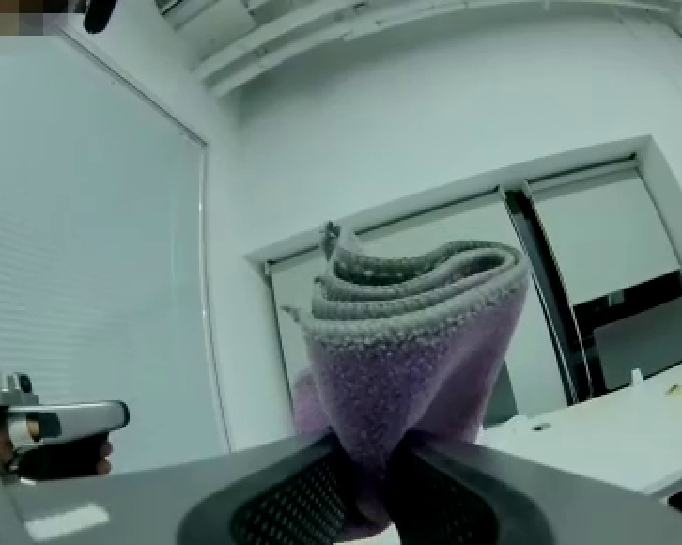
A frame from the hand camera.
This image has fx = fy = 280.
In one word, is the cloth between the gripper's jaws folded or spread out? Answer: Folded
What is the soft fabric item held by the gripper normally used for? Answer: It is normally used for wiping or drying surfaces.
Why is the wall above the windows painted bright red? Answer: It is not red; it is pale or white.
What is the depth value of the folded wad near (401, 350)? Use a full sentence. Answer: The folded wad near (401, 350) appears at a camera distance of 7.4 cm.
